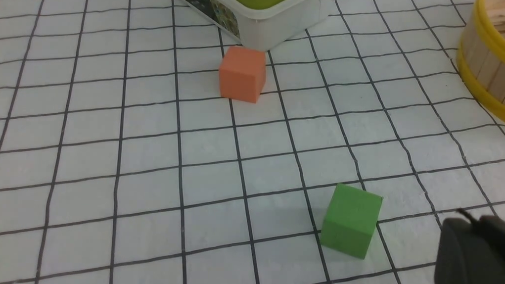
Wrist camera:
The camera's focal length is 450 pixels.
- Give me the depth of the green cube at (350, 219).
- 304 mm.
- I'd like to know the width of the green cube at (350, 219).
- 35 mm.
